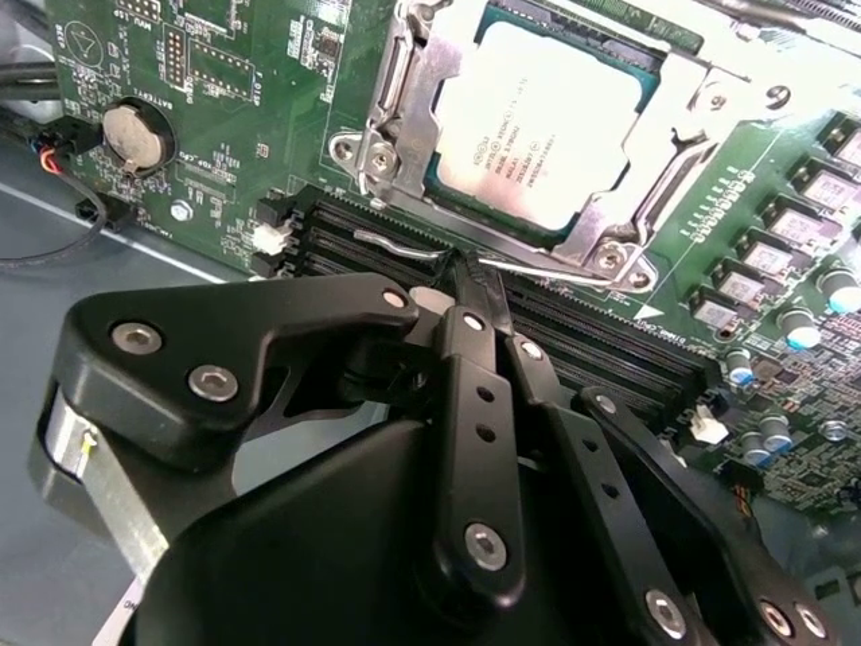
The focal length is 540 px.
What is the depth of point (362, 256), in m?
0.173
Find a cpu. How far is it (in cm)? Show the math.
Pixel: (540, 128)
Opposite edges: (458, 91), (621, 169)
Size in pixels = √((621 − 458)² + (169 − 91)²) = 181 px
Actual size ≈ 4.5 cm
Depth = focal length × actual size ÷ size in pixels = 540 × 4.5 ÷ 181 = 13.4 cm
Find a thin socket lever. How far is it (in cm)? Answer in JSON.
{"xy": [532, 269], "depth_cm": 16.2}
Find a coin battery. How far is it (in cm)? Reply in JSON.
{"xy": [131, 133], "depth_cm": 16.6}
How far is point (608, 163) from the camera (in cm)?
13.3
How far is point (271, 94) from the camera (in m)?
0.152
